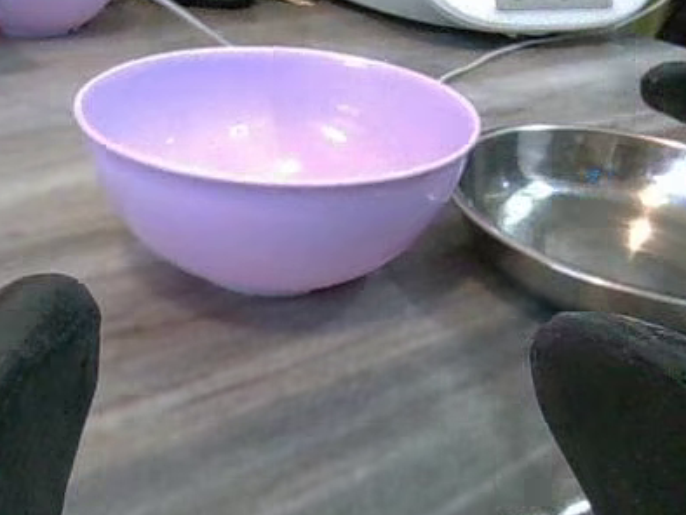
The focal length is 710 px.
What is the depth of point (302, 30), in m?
0.608
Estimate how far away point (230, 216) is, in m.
0.204
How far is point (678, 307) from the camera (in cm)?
21.8
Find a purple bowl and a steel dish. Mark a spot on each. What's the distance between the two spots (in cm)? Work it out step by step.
Purple bowl: at (275, 153), depth ≈ 30.7 cm
Steel dish: at (657, 223), depth ≈ 29.9 cm
Gap in the image plane ≈ 16.6 cm
Depth gap = 30.7 − 29.9 = 0.8 cm
Straight-line distance = √(gap in the image plane² + depth gap²) = √(16.6² + 0.8²) = 16.6 cm
